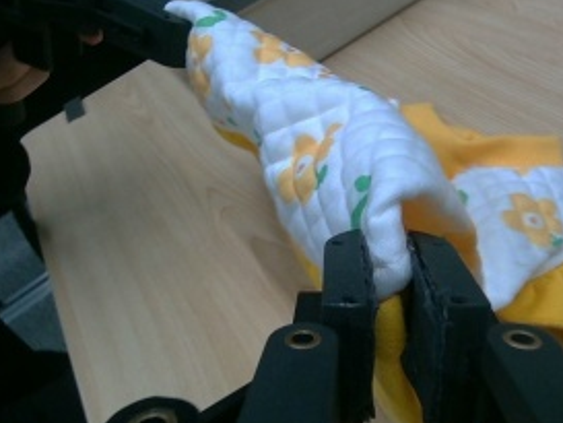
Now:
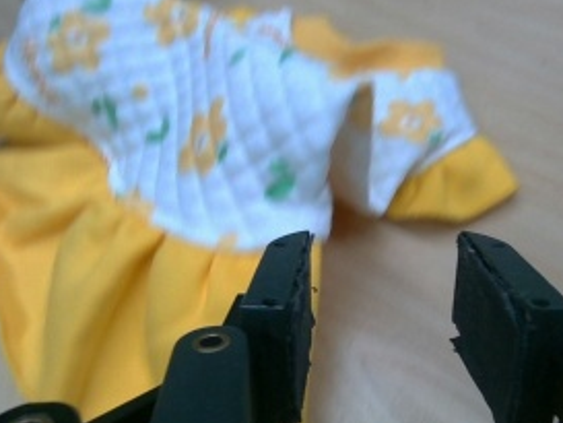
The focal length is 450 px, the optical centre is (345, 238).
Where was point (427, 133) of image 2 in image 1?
[551, 234]
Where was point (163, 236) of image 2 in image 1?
hidden
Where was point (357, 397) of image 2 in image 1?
out of view
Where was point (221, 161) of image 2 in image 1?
hidden
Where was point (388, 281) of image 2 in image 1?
hidden
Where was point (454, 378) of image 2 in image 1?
out of view
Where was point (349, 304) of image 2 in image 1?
hidden
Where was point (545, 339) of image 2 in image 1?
on the gripper
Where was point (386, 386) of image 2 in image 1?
out of view
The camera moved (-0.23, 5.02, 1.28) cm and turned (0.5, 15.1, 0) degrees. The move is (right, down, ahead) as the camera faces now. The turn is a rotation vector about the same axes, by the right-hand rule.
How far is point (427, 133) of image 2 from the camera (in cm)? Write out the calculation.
Same point in image 1: (551, 234)
Lens distortion: small
Without the rotation = (551, 234) rotated by (-0.5, -15.1, 0) degrees = (420, 238)
Parallax in y = 238 - 133 = 105 px
Pixels from centre = 238 - 238 = 0 px
Depth = (focal length × move down - pixels from centre × move ahead) / parallax = (450 × 5.02 - 0 × 1.28) / 105 = (2259 - 0) / 105 = 2259 / 105 = 21.5 cm
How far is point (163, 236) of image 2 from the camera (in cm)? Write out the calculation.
Same point in image 1: hidden, so can't triangulate
Estimated depth ≈ 16.0 cm
